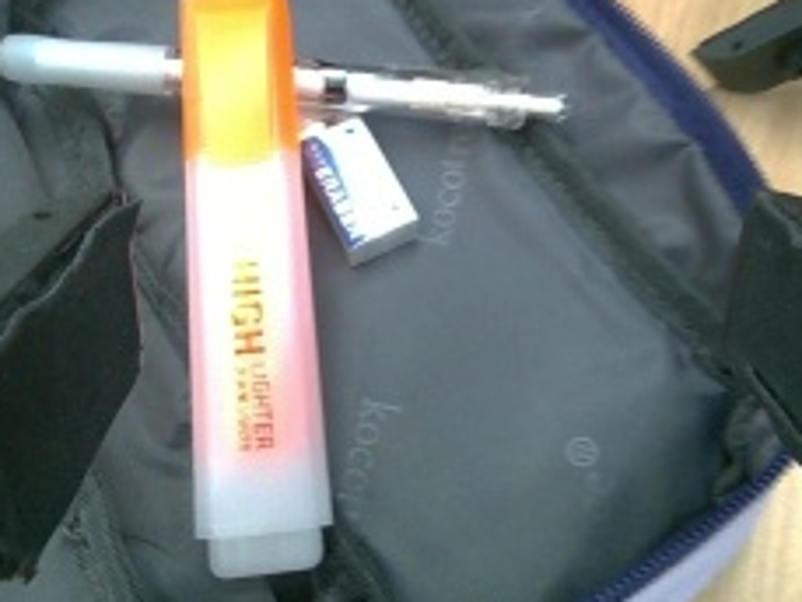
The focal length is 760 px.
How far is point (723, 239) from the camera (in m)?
0.168
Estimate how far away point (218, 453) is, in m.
0.144
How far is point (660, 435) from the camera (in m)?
0.163
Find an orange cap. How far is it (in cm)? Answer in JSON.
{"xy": [243, 127], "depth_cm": 16.1}
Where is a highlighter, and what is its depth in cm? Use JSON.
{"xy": [264, 512], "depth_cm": 14.1}
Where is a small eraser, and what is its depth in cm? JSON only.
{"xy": [355, 187], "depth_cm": 17.8}
